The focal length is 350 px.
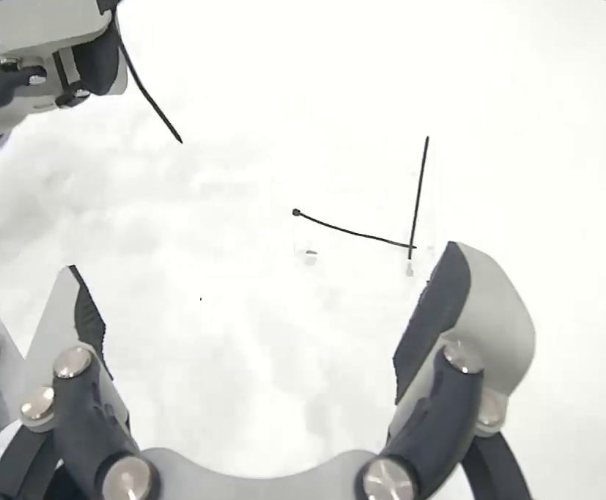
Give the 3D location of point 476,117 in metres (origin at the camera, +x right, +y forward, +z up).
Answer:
(0.144, 0.294, 0.110)

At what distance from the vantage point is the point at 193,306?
0.292m

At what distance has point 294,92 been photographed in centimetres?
33.2

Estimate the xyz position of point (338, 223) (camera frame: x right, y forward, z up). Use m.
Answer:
(0.027, 0.292, 0.022)

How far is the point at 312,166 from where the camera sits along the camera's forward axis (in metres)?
0.309

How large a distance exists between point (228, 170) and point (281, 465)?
237 millimetres

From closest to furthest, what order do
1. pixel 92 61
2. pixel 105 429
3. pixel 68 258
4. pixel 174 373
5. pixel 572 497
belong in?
pixel 105 429 → pixel 92 61 → pixel 572 497 → pixel 174 373 → pixel 68 258

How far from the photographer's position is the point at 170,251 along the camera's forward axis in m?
0.309

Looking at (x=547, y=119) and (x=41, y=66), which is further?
(x=547, y=119)

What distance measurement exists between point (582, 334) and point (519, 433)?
0.251ft

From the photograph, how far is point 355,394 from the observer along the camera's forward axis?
25.7 centimetres

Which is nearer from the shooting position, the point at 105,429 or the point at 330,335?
the point at 105,429

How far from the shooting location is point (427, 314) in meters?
0.095

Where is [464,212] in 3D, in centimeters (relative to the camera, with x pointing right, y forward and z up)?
(12.2, 27.7, 2.9)

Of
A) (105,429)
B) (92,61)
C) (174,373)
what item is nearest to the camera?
(105,429)

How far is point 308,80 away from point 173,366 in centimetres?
28.4

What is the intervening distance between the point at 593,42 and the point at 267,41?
0.982 feet

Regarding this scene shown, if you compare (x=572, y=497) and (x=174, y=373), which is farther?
(x=174, y=373)

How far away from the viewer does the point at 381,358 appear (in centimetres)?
26.1

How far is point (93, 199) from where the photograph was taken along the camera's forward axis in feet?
1.099

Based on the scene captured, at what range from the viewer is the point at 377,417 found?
9.89 inches

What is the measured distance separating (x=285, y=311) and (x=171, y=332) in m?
0.096

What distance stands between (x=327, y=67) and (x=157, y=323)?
0.283m
